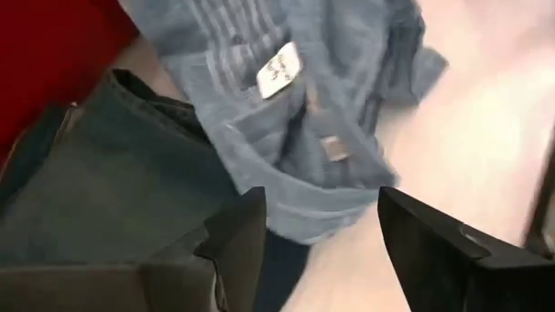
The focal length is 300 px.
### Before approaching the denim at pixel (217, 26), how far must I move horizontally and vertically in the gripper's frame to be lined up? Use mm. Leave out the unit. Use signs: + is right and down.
(-101, -73)

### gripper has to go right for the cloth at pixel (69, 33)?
No.

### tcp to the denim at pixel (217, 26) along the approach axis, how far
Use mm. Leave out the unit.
271

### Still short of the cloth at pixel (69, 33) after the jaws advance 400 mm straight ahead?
No.

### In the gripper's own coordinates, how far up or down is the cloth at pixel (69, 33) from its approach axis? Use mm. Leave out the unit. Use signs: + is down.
-66

